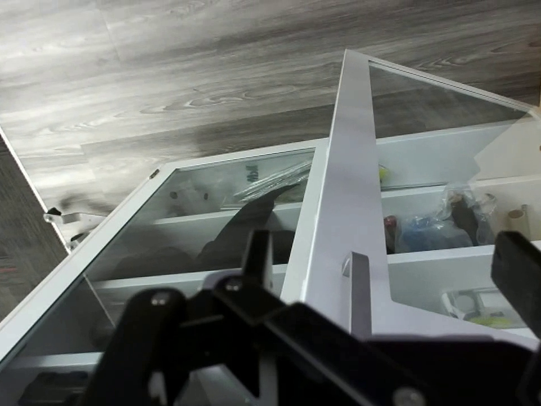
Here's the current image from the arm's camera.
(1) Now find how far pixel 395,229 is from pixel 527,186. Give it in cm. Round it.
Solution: About 32 cm, straight-line.
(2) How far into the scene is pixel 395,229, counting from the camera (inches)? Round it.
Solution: Looks like 38 in.
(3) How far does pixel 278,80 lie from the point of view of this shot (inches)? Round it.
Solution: Roughly 53 in.
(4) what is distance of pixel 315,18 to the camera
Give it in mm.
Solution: About 1233 mm.
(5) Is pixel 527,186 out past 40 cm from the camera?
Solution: Yep.
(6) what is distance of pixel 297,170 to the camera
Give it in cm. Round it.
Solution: 128 cm from the camera.
